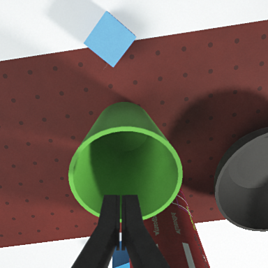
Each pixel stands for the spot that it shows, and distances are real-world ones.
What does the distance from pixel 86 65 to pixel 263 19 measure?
0.520ft

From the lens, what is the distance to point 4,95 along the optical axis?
23.9 centimetres

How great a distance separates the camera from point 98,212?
191 mm

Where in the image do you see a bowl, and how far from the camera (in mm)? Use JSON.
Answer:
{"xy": [264, 179], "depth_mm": 289}

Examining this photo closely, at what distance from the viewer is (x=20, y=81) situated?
23.5 cm

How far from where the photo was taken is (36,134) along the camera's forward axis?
257 mm

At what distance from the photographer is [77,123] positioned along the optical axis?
254 mm

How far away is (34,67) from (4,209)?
0.173 meters

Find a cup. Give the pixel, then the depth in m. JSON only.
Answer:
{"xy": [126, 162], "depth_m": 0.251}

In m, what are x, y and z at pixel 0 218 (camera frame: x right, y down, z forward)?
(-0.159, 0.100, 0.300)

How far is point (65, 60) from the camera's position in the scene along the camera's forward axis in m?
0.229

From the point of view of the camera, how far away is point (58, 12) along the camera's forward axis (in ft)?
0.698

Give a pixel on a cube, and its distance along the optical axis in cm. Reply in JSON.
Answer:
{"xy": [109, 39], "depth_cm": 19.6}

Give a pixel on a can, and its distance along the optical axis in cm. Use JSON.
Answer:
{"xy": [177, 235], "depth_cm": 20.8}

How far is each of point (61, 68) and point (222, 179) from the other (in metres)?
0.200

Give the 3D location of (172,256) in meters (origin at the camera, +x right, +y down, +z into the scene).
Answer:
(0.028, 0.090, 0.190)

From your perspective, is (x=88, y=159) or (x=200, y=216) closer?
(x=88, y=159)

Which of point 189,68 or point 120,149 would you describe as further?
point 120,149

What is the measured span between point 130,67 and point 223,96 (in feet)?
0.312

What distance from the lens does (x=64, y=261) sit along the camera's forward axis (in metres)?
0.335
